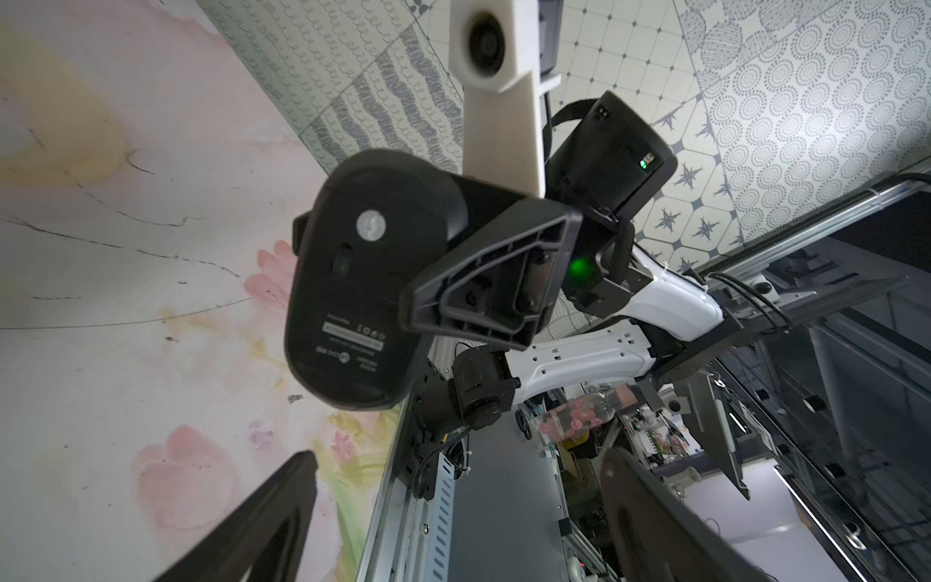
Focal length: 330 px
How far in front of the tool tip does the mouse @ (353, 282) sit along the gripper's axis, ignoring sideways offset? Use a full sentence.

Along the gripper's pointing direction, the mouse @ (353, 282) lies ahead of the fingertips by 1.8 inches.

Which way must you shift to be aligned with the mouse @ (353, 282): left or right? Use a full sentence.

Relative to my fingers, the mouse @ (353, 282) is on my left.

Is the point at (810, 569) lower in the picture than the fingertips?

Yes.

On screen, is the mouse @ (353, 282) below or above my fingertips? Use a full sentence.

In the photo, the mouse @ (353, 282) is above the fingertips.

